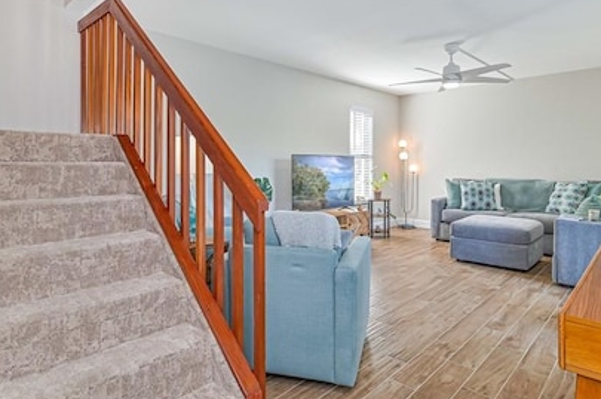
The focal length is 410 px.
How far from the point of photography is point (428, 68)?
5.83 m

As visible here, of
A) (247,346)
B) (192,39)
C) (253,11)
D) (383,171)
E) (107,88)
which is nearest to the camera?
(247,346)

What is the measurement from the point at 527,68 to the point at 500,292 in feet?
12.3

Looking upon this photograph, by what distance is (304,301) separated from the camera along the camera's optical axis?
2209mm

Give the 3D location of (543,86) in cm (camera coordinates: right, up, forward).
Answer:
(385, 181, 637)

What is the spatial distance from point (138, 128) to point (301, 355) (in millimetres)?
1642

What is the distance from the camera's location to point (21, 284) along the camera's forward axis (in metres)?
1.55

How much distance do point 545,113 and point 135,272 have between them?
21.9ft

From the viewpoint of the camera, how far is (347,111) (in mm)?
6967

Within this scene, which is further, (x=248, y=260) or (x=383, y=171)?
(x=383, y=171)

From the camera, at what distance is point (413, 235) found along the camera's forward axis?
7.04 metres

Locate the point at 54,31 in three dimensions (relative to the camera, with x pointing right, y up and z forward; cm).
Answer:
(-197, 135, 310)

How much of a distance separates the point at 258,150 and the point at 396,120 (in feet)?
12.5

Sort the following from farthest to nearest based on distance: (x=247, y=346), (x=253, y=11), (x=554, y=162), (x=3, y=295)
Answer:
(x=554, y=162) → (x=253, y=11) → (x=247, y=346) → (x=3, y=295)

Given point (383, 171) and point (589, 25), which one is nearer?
point (589, 25)

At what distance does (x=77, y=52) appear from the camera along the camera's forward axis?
10.7ft

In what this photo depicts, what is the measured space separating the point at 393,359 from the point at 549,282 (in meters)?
2.60

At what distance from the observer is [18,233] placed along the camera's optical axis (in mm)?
1714

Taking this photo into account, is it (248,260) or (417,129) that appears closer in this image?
(248,260)

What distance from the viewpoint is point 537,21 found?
3.90m

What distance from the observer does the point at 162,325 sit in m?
1.78

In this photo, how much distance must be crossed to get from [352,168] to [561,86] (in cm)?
344

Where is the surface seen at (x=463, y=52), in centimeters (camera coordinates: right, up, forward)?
(198, 179, 482)
